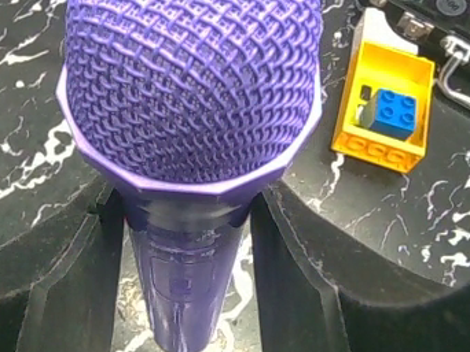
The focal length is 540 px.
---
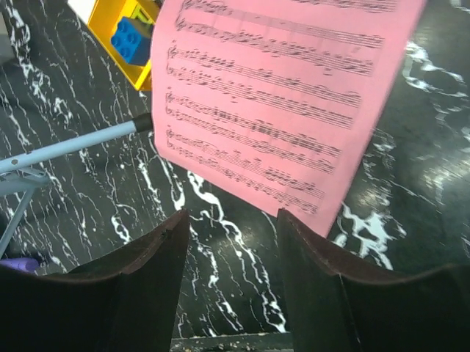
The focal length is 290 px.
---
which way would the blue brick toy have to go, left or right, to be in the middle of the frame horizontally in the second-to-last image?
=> left
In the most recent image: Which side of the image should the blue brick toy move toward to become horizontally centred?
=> right
